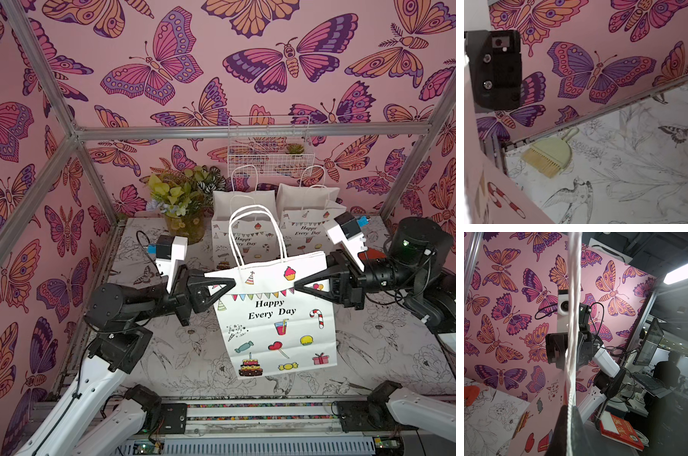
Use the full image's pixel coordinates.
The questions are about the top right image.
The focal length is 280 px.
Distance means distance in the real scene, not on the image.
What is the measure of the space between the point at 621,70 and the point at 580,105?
138 millimetres

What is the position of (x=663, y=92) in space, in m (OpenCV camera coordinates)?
(0.198, -0.048, 0.860)

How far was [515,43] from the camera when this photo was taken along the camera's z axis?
230mm

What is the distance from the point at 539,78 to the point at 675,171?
36.3 cm

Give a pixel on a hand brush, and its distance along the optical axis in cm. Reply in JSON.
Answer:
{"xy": [547, 155], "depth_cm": 77.1}

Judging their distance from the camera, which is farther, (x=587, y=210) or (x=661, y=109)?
(x=661, y=109)

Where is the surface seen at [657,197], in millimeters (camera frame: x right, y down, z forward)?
(138, 151, 642)

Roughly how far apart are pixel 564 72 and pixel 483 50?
60.7 cm

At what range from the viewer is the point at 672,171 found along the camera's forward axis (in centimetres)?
68.0

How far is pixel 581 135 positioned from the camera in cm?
80.3

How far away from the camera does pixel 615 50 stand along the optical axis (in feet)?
2.77

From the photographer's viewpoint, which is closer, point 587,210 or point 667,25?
point 587,210

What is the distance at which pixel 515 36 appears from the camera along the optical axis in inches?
9.15

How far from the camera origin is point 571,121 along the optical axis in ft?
2.97

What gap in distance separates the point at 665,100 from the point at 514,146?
1.296 ft

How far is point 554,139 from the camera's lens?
0.80m

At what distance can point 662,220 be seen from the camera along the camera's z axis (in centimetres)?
60.8
